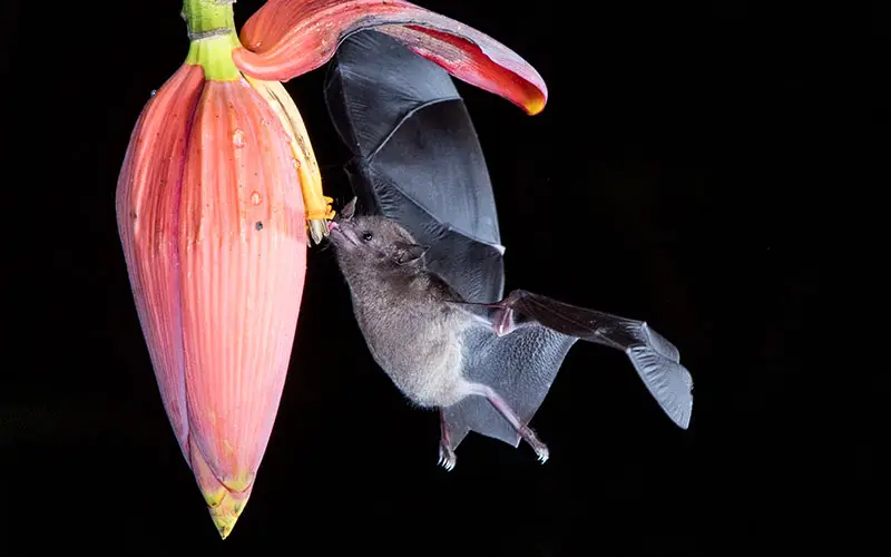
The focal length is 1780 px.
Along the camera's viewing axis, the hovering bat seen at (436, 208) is 563 mm out.
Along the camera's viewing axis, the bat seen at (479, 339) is 562 mm out.
